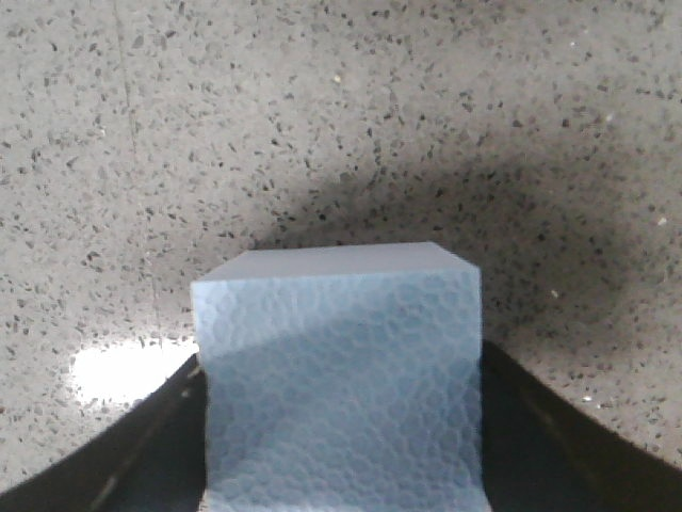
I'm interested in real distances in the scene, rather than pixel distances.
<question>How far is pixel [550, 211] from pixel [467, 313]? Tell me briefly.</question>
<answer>Just about 7.9 centimeters.</answer>
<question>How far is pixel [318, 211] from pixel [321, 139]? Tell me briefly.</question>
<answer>Just about 2.3 centimeters.</answer>
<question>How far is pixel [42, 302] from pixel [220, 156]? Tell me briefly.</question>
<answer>Just about 7.5 centimeters.</answer>
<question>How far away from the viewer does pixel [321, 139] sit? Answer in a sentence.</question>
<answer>I'd estimate 16.7 centimeters.</answer>
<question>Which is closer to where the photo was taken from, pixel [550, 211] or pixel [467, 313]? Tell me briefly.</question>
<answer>Closer: pixel [467, 313]</answer>
